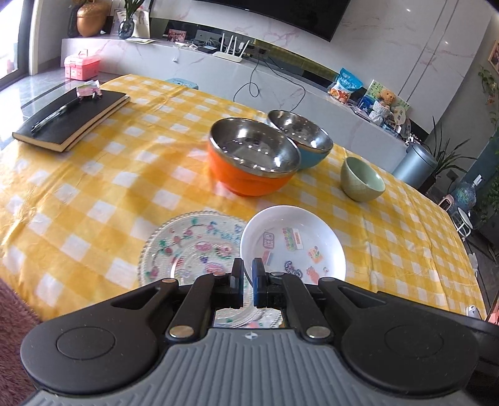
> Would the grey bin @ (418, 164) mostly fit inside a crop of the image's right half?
yes
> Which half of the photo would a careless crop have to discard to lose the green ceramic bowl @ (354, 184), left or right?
right
